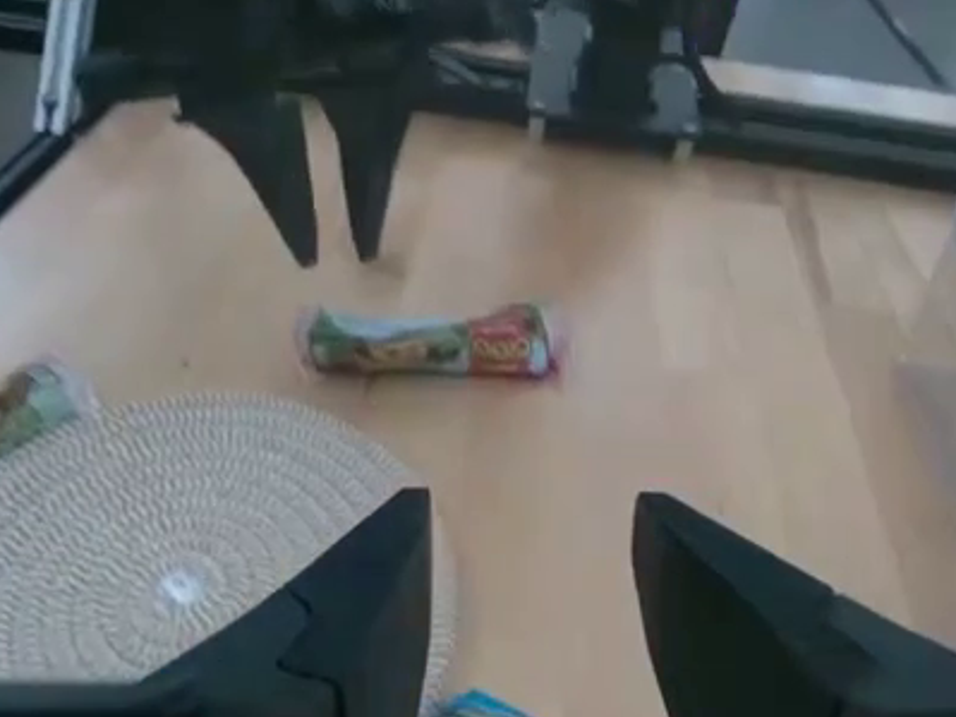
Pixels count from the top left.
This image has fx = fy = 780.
The lateral move that lines the hand up with the bar at (427, 341) is twenty-nine millimetres left.
Measured along the approach axis, the fingertips are short of the bar at (427, 341) by two hundred sixty millimetres.
